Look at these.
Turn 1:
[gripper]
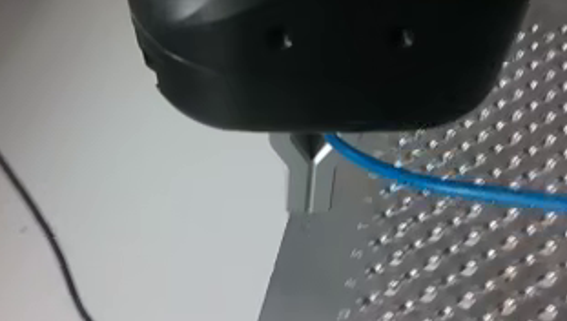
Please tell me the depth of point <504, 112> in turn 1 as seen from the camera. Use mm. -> Roughly 382 mm
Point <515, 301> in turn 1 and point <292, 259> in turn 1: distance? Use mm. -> Roughly 127 mm
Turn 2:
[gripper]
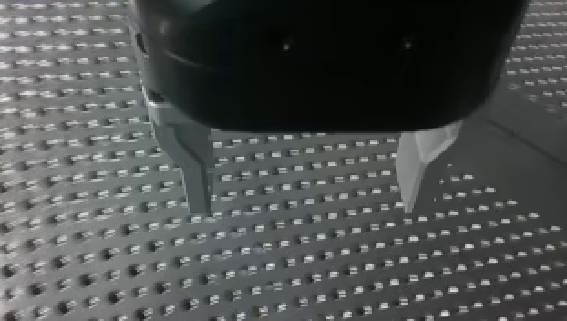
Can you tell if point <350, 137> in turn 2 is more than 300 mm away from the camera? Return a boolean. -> True
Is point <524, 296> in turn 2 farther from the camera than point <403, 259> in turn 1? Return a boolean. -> True
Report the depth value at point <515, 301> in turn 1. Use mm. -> Roughly 299 mm
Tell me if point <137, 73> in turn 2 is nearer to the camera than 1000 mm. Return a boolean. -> True
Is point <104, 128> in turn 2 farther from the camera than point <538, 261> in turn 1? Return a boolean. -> True
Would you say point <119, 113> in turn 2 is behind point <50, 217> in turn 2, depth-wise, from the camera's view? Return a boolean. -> True
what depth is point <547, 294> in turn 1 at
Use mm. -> Roughly 298 mm
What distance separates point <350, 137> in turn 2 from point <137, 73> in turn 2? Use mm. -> Roughly 173 mm
